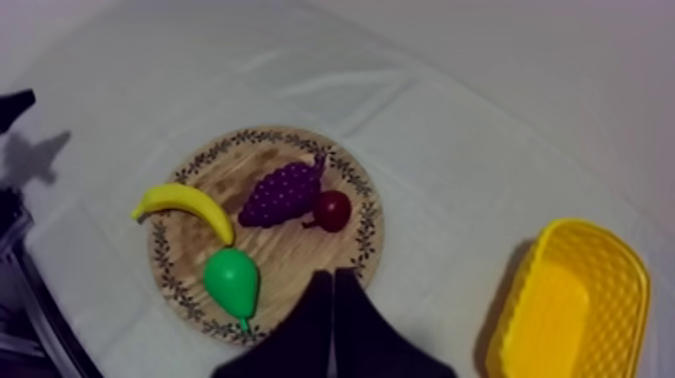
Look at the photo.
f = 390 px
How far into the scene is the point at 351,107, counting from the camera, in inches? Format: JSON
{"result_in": 22.7}
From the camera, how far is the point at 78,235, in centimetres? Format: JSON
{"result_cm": 45.8}
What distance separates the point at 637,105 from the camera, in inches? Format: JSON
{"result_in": 17.9}
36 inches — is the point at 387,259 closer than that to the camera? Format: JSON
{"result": true}
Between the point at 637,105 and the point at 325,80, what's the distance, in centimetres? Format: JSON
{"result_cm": 49.0}
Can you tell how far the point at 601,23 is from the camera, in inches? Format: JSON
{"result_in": 16.5}
